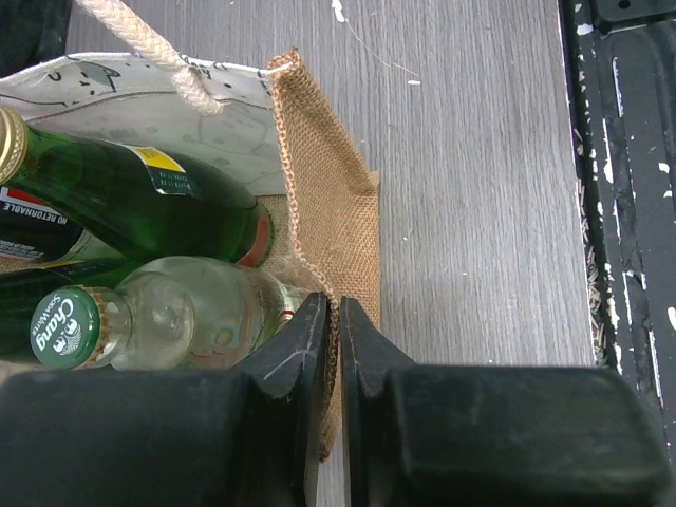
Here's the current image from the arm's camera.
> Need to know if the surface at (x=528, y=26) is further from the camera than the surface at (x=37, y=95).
yep
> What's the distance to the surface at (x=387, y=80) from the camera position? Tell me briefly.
The camera is 0.294 meters from the surface at (x=387, y=80).
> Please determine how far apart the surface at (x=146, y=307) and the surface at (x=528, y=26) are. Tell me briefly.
Looks like 0.290 meters.
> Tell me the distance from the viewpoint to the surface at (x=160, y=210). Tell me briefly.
Depth: 0.191 meters.
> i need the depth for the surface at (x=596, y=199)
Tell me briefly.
It's roughly 0.249 meters from the lens.
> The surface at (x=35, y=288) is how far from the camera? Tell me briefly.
Roughly 0.185 meters from the viewpoint.
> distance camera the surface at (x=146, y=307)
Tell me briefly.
About 0.155 meters.
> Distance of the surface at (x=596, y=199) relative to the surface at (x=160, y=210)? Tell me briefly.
Roughly 0.247 meters.
